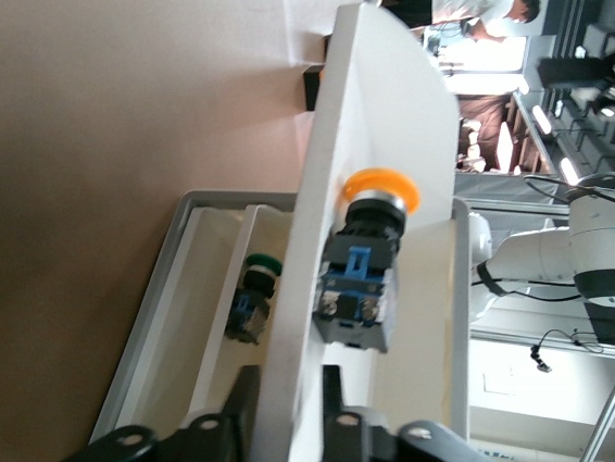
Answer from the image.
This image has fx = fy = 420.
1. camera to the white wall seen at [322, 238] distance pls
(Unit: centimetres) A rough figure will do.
17cm.
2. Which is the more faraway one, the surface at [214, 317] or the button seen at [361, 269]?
The surface at [214, 317] is the farther one.
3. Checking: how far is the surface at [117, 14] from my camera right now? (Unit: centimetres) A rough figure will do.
Maybe 34cm.
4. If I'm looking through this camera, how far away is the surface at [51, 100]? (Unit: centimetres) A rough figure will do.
It's 29cm away.
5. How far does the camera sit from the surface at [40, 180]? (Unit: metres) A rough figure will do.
Looks like 0.29m.
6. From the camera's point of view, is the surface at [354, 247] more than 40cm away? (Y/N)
N
